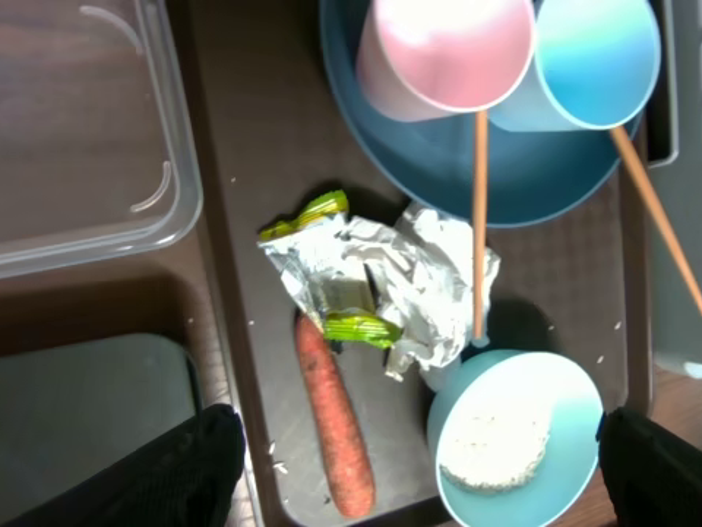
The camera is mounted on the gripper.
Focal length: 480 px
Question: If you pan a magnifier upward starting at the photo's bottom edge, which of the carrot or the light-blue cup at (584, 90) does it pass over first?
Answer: The carrot.

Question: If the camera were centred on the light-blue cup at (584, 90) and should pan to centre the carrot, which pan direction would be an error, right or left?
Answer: Right.

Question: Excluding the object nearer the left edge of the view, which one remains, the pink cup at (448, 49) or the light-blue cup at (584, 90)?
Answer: The light-blue cup.

